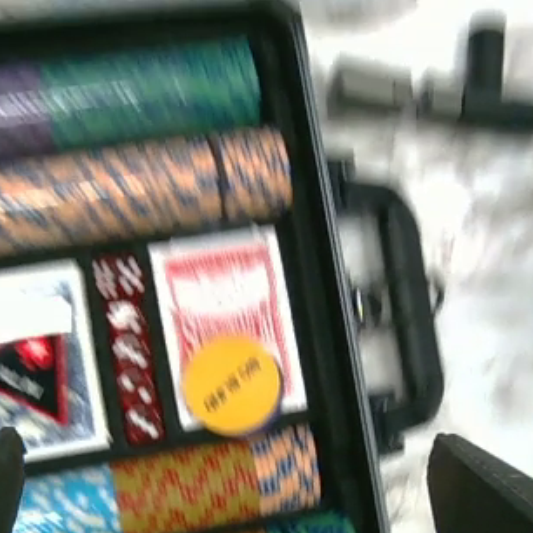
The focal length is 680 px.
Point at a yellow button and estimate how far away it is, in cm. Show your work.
Position in the image: (232, 378)
Opposite edges: (232, 337), (232, 436)
Size in the image = 436 − 337 = 99 px
Real size ≈ 4.9 cm
Depth = focal length × real size ÷ size in the image = 680 × 4.9 ÷ 99 = 33.7 cm
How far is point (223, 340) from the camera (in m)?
0.339
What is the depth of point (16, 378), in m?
0.323
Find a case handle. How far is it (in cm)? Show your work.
Position in the image: (378, 201)
Opposite edges: (377, 186), (419, 424)
Size in the image = √((419 − 377)² + (424 − 186)²) = 242 px
Real size ≈ 12.8 cm
Depth = focal length × real size ÷ size in the image = 680 × 12.8 ÷ 242 = 36.0 cm
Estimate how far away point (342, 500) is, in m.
0.342
